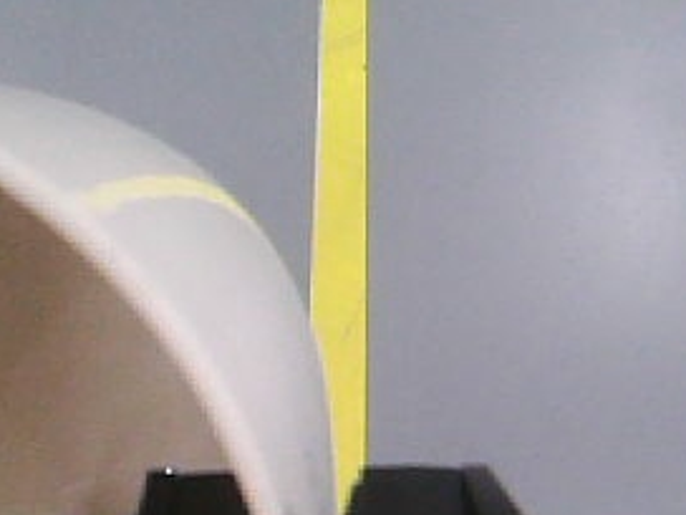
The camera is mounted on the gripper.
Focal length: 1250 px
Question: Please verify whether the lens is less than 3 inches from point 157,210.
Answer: No.

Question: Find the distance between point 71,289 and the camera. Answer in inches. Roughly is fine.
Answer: About 7 inches.

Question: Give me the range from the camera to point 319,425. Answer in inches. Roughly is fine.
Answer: About 5 inches.

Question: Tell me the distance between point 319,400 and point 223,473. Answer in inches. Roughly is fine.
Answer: About 1 inch.

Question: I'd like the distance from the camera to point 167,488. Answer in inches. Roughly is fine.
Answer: About 4 inches.

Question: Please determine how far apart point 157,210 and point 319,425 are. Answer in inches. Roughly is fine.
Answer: About 1 inch.

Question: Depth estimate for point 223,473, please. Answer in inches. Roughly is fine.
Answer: About 4 inches.

